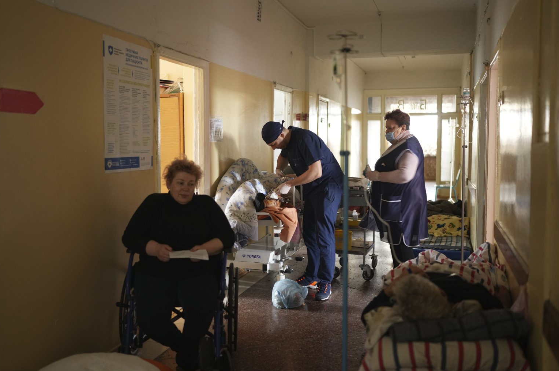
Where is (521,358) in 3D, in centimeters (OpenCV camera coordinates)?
(79, 57, 166)

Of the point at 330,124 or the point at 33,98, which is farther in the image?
the point at 330,124

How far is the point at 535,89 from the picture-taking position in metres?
1.77

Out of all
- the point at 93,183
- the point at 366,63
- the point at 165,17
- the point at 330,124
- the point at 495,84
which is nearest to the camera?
the point at 93,183

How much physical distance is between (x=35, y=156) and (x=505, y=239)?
2.27 metres

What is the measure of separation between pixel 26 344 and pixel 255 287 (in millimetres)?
2221

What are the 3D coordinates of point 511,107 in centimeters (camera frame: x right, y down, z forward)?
(115, -39, 251)

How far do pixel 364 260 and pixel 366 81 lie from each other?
798 cm

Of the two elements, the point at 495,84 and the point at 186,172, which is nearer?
the point at 186,172

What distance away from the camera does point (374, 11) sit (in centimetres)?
625

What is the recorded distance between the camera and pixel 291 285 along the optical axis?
12.4ft

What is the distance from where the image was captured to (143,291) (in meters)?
2.51

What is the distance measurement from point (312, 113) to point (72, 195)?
16.5ft

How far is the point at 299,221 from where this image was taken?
4.35 meters

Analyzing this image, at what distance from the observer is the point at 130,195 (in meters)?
3.07

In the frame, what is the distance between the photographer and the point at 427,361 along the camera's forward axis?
163 cm

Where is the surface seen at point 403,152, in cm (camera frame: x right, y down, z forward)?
(85, -23, 346)

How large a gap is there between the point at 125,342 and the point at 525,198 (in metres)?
1.92

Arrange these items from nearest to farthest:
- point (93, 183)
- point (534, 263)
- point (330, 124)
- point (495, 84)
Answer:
point (534, 263) → point (93, 183) → point (495, 84) → point (330, 124)

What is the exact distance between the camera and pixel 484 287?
207 centimetres

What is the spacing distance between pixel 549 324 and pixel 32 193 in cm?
212

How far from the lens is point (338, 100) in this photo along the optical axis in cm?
905
